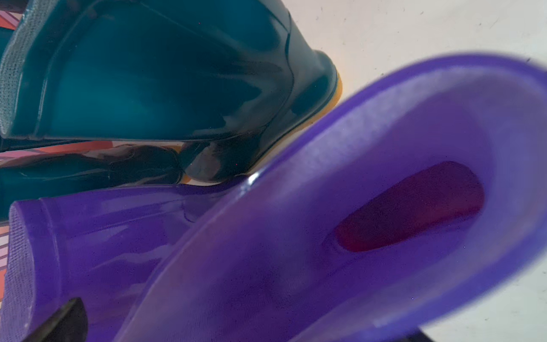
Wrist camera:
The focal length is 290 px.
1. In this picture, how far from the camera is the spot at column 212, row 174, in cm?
It's about 38.2 centimetres away.
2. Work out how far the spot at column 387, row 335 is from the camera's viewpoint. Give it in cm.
That's 8.4 centimetres.
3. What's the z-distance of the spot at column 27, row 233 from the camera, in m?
Roughly 0.136 metres.
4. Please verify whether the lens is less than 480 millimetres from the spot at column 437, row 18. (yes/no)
Yes
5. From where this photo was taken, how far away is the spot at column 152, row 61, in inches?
6.4 inches or so.
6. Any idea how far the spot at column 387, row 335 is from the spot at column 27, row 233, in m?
About 0.169 metres, straight-line.
